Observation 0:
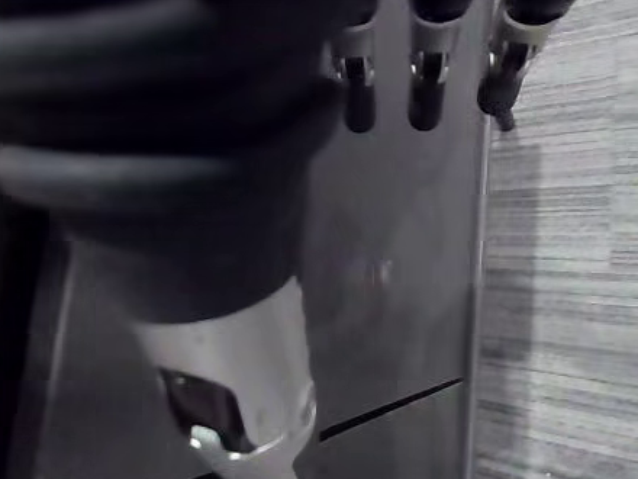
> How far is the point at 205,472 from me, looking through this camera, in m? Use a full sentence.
From the viewpoint of this photo, the point at 205,472 is 0.142 m away.
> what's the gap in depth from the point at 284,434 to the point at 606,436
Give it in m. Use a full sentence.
The point at 606,436 is more remote from the camera than the point at 284,434 by 0.419 m.
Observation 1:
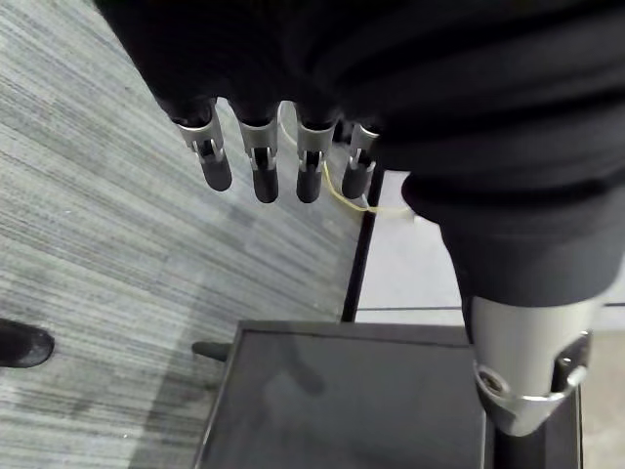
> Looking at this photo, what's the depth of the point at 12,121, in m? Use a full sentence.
As far as I can tell, the point at 12,121 is 0.499 m from the camera.
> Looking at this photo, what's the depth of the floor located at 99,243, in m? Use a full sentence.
The distance between the lens and the floor located at 99,243 is 0.550 m.
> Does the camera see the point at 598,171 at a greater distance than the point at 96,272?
No
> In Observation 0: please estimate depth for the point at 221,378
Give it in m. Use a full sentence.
The distance from the camera to the point at 221,378 is 0.076 m.
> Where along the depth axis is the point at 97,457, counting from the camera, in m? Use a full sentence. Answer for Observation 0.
The z-distance from the camera to the point at 97,457 is 0.114 m.
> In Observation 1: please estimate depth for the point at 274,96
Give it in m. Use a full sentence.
Measured from the camera, the point at 274,96 is 0.064 m away.
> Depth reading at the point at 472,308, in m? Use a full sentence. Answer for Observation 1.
In camera coordinates, the point at 472,308 has a depth of 0.077 m.
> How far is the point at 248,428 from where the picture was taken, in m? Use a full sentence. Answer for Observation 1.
Relative to the camera, the point at 248,428 sits at a depth of 0.321 m.
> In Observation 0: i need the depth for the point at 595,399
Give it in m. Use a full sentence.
The z-distance from the camera to the point at 595,399 is 0.518 m.
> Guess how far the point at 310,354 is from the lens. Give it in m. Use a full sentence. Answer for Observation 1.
The z-distance from the camera to the point at 310,354 is 0.300 m.
